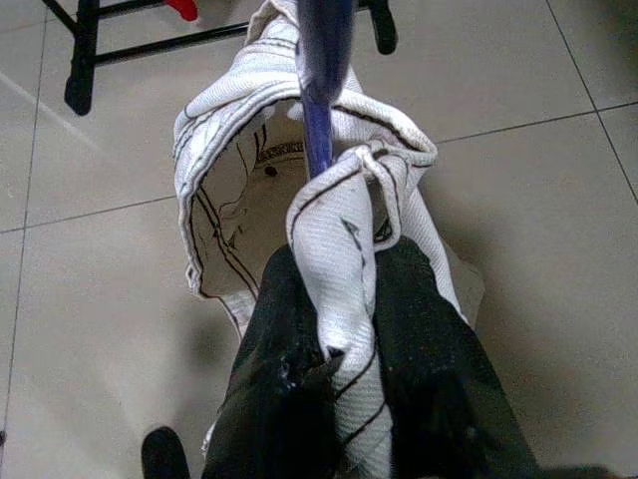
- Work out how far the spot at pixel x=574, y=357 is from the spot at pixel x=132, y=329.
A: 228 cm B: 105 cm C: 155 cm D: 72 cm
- D
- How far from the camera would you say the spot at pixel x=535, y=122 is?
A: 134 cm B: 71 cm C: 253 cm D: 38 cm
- B
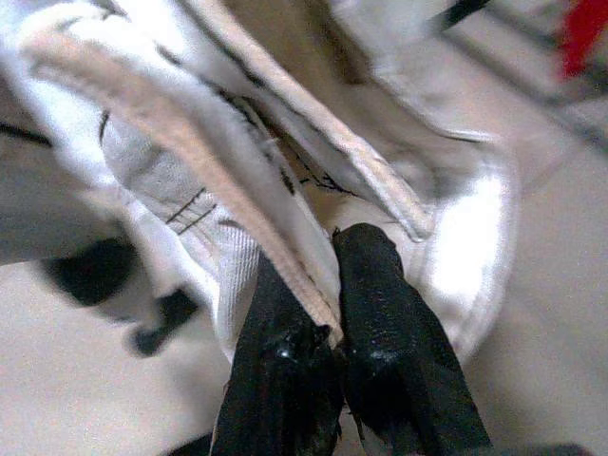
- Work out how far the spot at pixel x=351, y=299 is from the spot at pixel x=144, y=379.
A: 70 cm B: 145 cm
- A
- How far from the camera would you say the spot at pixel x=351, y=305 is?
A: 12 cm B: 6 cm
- B
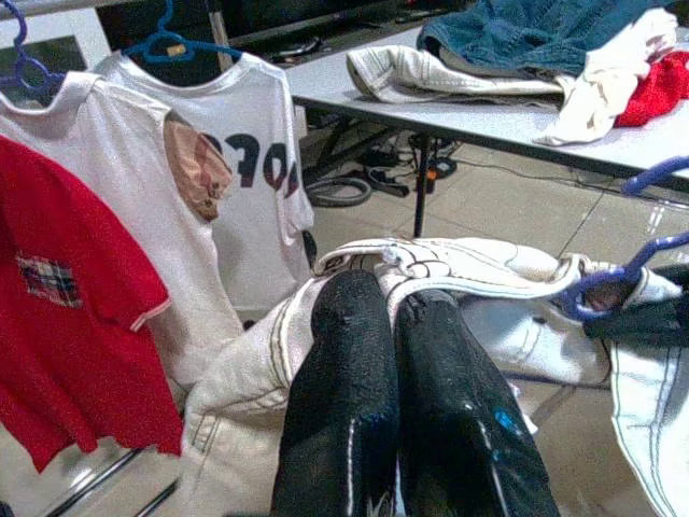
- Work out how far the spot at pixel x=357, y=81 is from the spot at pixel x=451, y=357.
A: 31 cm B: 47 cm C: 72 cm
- C
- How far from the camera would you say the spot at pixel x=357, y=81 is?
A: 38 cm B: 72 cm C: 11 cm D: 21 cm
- B
